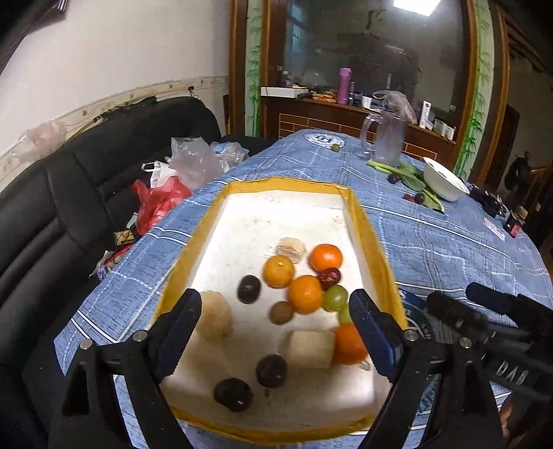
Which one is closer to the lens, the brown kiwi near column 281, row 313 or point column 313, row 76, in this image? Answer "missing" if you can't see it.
brown kiwi near column 281, row 313
